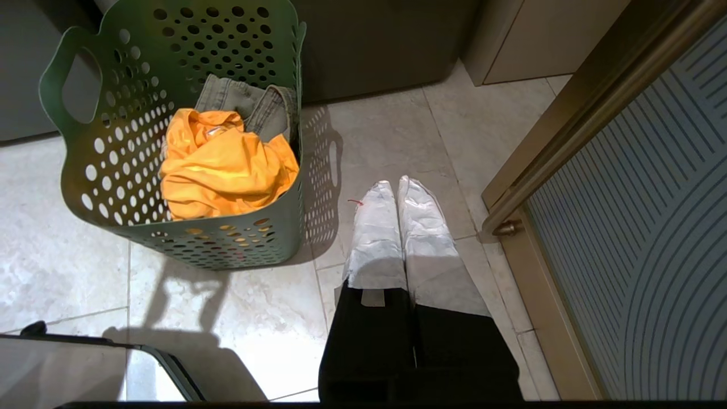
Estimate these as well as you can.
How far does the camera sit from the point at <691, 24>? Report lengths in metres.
~0.270 metres
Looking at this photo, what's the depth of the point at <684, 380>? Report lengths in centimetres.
~40.5 centimetres
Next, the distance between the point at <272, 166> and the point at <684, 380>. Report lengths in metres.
~0.594 metres
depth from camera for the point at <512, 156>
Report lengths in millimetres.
~629 millimetres
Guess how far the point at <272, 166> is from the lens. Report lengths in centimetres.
~58.6 centimetres
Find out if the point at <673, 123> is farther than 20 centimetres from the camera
Yes
